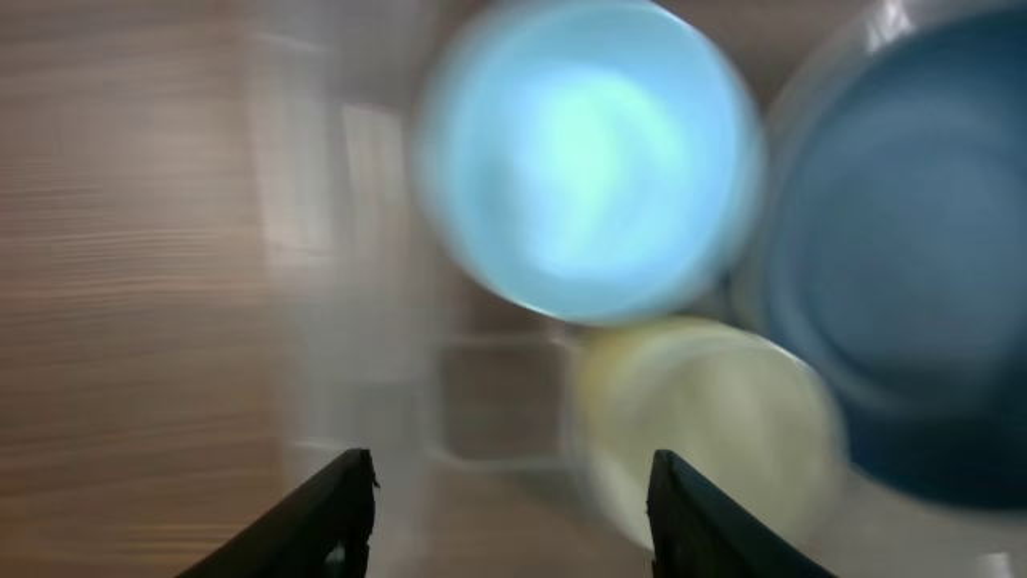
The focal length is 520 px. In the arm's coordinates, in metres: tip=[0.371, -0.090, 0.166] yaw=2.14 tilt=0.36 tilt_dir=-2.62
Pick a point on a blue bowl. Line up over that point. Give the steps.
Blue bowl: pixel (589, 151)
Where the gripper would land: (505, 324)
Offset right in the image: about 0.037 m
Offset up in the image: about 0.083 m
Image right, in the arm's axes = (cos(yaw), sin(yaw)) = (cos(2.14), sin(2.14)) = (-0.539, 0.842)
Image up, in the arm's axes = (-sin(yaw), cos(yaw)) = (-0.842, -0.539)
Move = offset right * image right + offset up * image up = 0.037 * (-0.539, 0.842) + 0.083 * (-0.842, -0.539) = (-0.090, -0.014) m
Goal = tip + move = (0.371, -0.090) + (-0.090, -0.014) = (0.281, -0.104) m
Length of the move = sqrt((-0.090)^2 + (-0.014)^2) = 0.091 m
Lined up to begin with (within 0.02 m)? 0.091 >= 0.02, so no
